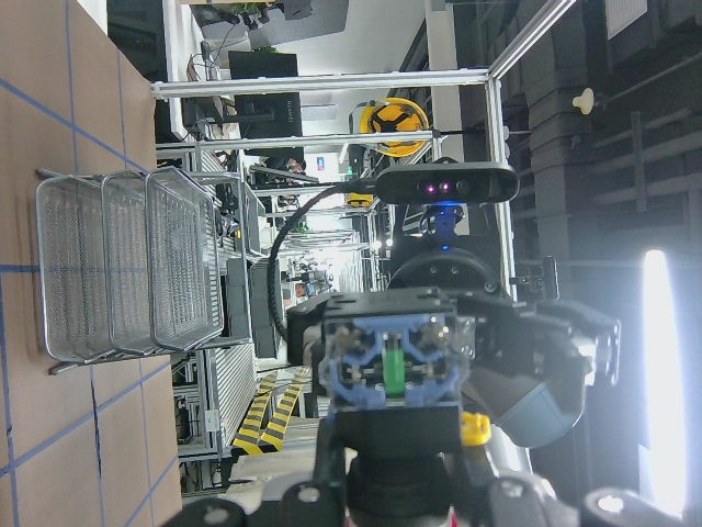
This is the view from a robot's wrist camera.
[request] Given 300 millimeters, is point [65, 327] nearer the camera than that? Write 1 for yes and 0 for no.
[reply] 0
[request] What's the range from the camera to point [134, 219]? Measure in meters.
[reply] 0.799 meters
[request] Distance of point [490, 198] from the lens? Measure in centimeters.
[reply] 27.5 centimeters
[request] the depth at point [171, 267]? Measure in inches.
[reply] 32.4 inches
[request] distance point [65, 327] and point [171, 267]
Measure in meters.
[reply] 0.175 meters
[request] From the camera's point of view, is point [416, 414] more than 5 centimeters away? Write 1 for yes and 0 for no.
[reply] 1
